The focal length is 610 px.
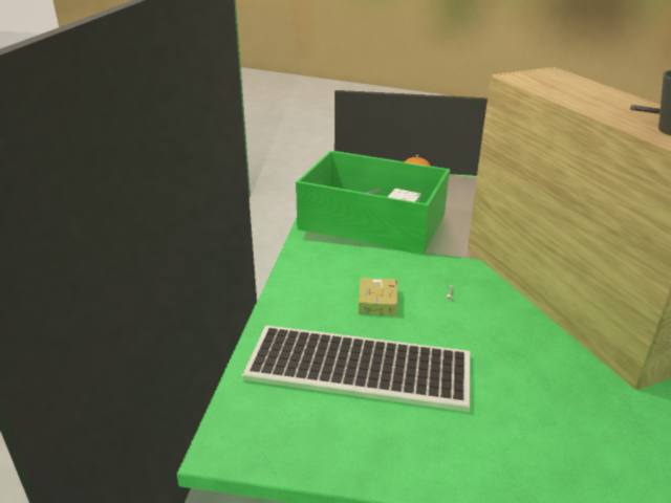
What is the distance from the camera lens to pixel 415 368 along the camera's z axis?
98.2 centimetres

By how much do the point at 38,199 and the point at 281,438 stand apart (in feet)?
1.56

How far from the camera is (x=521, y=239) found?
45.28 inches

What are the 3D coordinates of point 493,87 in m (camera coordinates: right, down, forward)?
(0.296, -0.308, 1.137)

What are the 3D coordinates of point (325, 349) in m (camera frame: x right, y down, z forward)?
(-0.017, 0.165, 1.018)

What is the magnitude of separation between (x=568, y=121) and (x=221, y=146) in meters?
0.88

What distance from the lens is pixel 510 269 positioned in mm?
1203

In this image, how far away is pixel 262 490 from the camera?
81.2cm

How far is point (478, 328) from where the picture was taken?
3.592ft

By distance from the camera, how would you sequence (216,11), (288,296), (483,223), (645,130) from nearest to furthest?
(645,130) < (288,296) < (483,223) < (216,11)

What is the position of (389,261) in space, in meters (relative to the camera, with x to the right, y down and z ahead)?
(0.115, 0.021, 1.288)

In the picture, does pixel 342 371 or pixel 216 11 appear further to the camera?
pixel 216 11

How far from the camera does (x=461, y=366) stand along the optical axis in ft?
3.23

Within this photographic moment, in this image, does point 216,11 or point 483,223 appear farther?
point 216,11

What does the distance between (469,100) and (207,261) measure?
3.123 ft

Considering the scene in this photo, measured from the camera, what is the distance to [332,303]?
115.8cm

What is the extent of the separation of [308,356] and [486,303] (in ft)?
1.24

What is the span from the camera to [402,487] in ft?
2.64

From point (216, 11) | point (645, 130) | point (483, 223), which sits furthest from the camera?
point (216, 11)

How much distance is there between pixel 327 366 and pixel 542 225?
46.1 centimetres

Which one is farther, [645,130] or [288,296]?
[288,296]

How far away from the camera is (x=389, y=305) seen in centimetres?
111.3

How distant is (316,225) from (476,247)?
1.176ft
